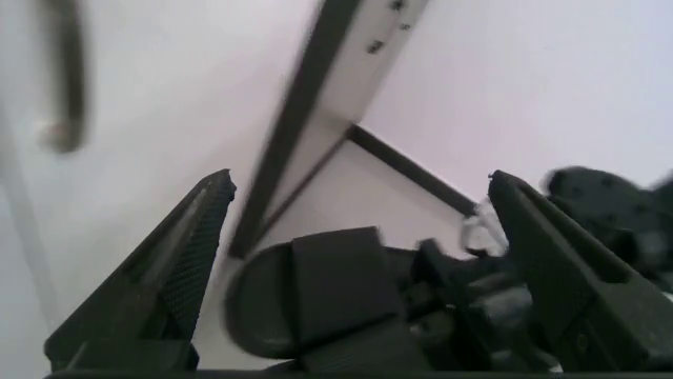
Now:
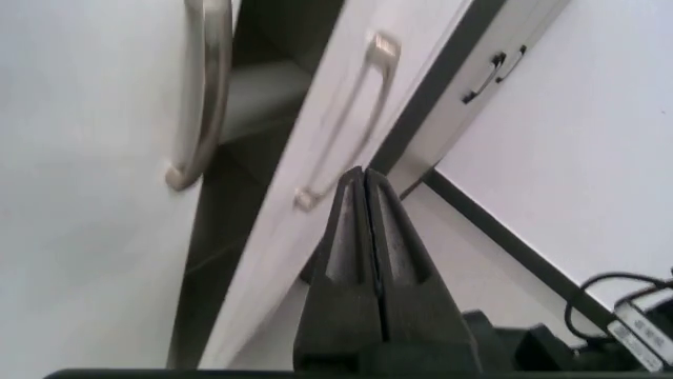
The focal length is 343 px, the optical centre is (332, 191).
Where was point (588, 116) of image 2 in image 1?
[491, 57]
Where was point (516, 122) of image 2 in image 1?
[429, 69]
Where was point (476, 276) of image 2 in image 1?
[409, 223]
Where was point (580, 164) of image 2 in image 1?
[489, 104]
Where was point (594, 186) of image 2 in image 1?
[503, 124]
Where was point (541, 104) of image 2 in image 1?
[449, 49]
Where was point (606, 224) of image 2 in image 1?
[515, 157]
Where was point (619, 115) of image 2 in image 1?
[518, 53]
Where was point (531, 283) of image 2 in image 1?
[459, 221]
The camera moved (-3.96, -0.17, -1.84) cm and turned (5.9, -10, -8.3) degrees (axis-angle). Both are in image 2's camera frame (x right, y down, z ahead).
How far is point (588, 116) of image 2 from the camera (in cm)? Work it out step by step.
Match in image 1: (491, 57)
Lens distortion: small
With the camera's turn undone = (491, 57) rotated by (-5.9, 10, 8.3) degrees = (581, 114)
Shift in x = 581 - 588 = -7 px, too small to triangulate
Depth by eye: about 97.9 cm
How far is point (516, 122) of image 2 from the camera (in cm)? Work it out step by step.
Match in image 1: (429, 69)
Lens distortion: small
With the camera's turn undone = (429, 69) rotated by (-5.9, 10, 8.3) degrees = (509, 120)
Shift in x = 509 - 516 = -7 px, too small to triangulate
Depth by eye: about 110.7 cm
